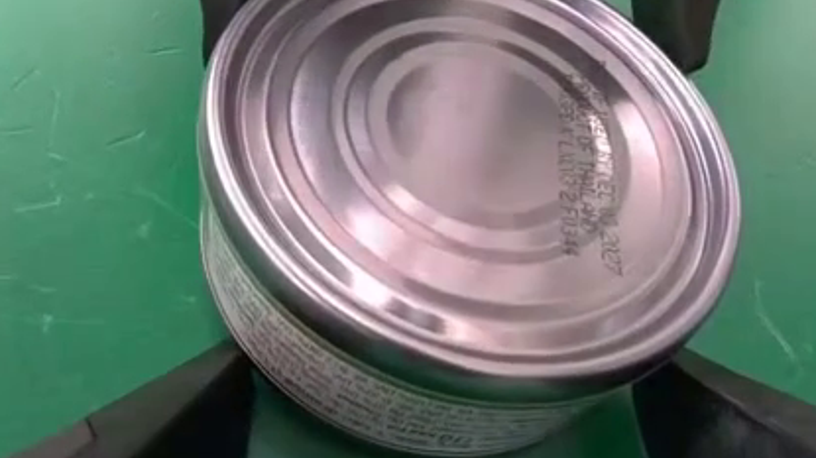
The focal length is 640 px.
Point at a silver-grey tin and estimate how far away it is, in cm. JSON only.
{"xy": [472, 207], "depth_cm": 9.0}
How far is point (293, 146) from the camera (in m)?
0.089
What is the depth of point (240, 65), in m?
0.093
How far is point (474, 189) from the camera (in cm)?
9.2
